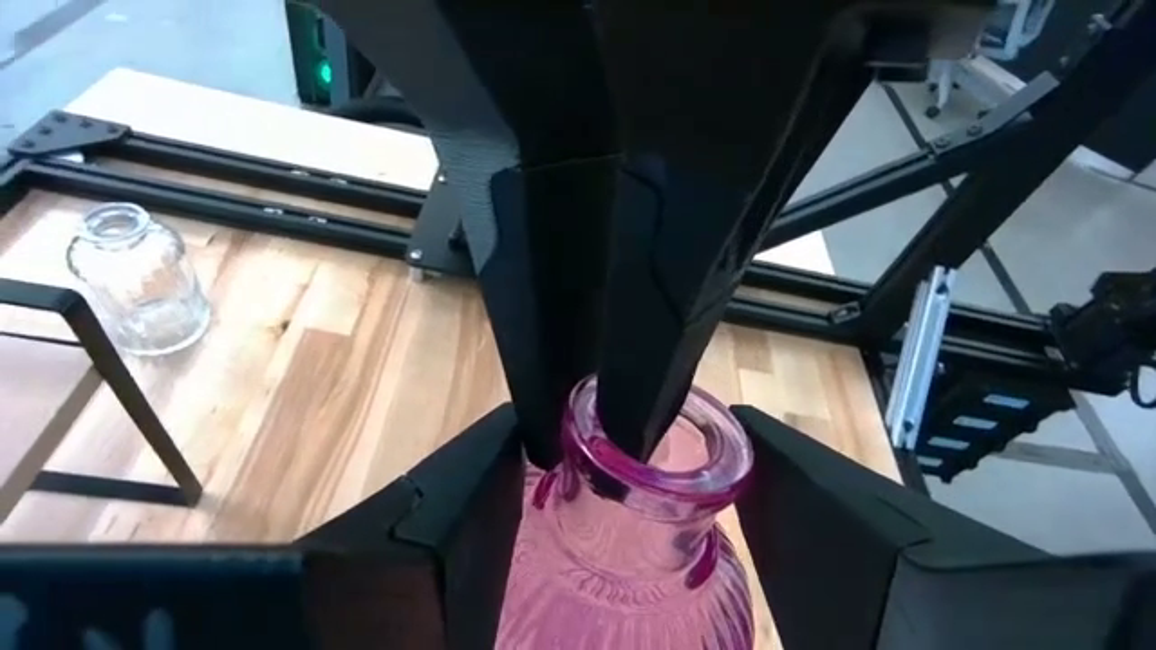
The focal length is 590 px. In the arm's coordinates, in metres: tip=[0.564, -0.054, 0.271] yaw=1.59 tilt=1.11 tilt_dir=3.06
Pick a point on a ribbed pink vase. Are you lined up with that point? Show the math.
Ribbed pink vase: pixel (627, 576)
Where the gripper would land, going straight down: (635, 431)
Gap right in the image ~ -0.002 m
Gap up in the image ~ -0.026 m
Image right, in the arm's axes = (cos(yaw), sin(yaw)) = (cos(1.59), sin(1.59)) = (-0.019, 1.000)
Image up, in the arm's axes = (-sin(yaw), cos(yaw)) = (-1.000, -0.019)
Move = gap right * image right + gap up * image up = -0.002 * (-0.019, 1.000) + (-0.026) * (-1.000, -0.019) = (0.026, -0.002) m
Target = tip + move = (0.564, -0.054) + (0.026, -0.002) = (0.590, -0.056) m
Length of the move = sqrt(0.026**2 + (-0.002)**2) = 0.026 m
Lined up (within 0.02 m)? 0.026 >= 0.02, so no
